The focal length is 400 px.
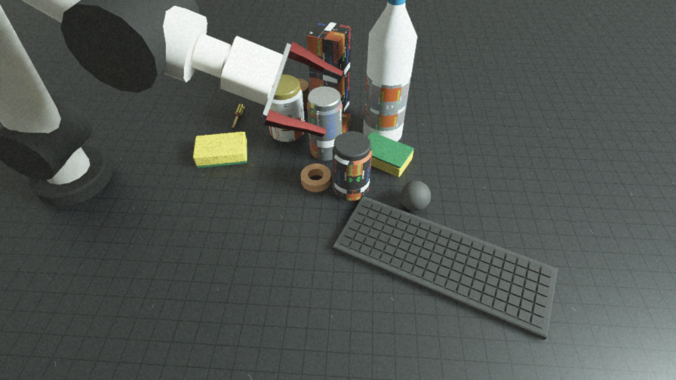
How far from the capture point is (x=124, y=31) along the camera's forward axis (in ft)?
1.376

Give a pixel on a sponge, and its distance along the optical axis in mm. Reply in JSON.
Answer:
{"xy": [220, 150], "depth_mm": 829}

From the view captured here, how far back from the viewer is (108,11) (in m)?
0.406

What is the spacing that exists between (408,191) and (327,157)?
20.0cm

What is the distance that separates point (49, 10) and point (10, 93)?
24.5 cm

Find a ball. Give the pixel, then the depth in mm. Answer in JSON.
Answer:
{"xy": [415, 195], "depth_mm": 725}

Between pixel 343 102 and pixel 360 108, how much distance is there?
0.053 m

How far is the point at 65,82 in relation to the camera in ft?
3.424

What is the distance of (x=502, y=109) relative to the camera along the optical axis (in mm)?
967

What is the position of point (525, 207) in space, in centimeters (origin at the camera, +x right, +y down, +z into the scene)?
(36.1, 3.4, 77.0)

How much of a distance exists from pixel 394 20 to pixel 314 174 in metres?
0.328

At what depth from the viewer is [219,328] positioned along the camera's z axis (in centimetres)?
61.6

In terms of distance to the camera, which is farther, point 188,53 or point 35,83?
point 35,83

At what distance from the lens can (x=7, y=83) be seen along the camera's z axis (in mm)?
600

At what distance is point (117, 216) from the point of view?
757 mm

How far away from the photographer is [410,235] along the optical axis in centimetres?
70.8

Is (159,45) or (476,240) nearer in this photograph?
(159,45)

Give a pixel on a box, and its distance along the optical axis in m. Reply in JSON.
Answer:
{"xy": [335, 53], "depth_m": 0.812}

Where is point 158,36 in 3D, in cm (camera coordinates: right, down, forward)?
(-19.8, -17.0, 44.3)

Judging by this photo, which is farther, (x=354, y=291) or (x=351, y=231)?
(x=351, y=231)
